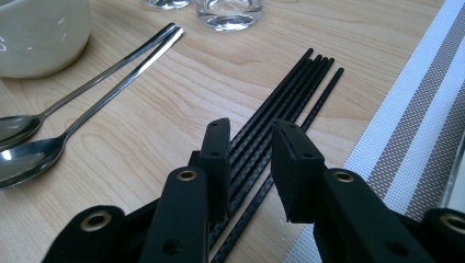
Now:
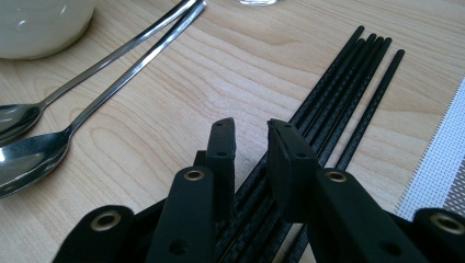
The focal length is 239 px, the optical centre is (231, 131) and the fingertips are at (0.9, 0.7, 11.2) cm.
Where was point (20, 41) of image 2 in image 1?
[26, 63]
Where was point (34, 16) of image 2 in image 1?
[39, 44]
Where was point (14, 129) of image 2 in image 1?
[19, 135]
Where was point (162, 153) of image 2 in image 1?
[139, 154]
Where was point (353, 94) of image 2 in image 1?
[298, 104]
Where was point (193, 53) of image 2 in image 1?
[170, 71]
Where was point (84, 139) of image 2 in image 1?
[76, 143]
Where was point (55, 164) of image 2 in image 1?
[50, 163]
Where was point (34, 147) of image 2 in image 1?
[34, 150]
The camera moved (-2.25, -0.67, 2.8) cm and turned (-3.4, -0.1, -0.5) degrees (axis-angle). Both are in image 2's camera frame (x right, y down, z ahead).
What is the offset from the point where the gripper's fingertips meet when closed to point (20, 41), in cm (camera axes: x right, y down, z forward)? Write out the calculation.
In image 1: (26, 63)
Lens distortion: small
With the camera's turn undone = (26, 63) rotated by (3.4, 0.1, 0.5) degrees = (23, 46)
Shift in y = 46 - 41 = 5 px, too small to triangulate
Depth by eye: about 14.1 cm
Right of the camera: about -12.6 cm
Down from the camera: about -5.4 cm
Offset = (right, down, depth) - fingertips = (-12.6, -5.4, 14.1) - (0.9, 0.7, 11.2) = (-13.5, -6.1, 2.9) cm
Is that point where the fingertips would close? no
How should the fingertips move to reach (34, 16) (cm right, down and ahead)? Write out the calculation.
In image 1: (39, 44)
Lens distortion: small
With the camera's turn undone = (39, 44) rotated by (3.4, 0.1, 0.5) degrees = (36, 26)
Shift in y = 26 - 16 = 10 px
Pixels from centre = 26 - 131 = -105 px
Depth = (focal length * move down - pixels from centre * move ahead) / shift = (239 * (-0.67) - (-105) * 2.8) / 10 = (-160.13 - (-294)) / 10 = 133.87 / 10 = 13.4 cm
Right of the camera: about -11.2 cm
Down from the camera: about -6.5 cm
Offset = (right, down, depth) - fingertips = (-11.2, -6.5, 13.4) - (0.9, 0.7, 11.2) = (-12.1, -7.2, 2.2) cm
Is that point where the fingertips would close? no
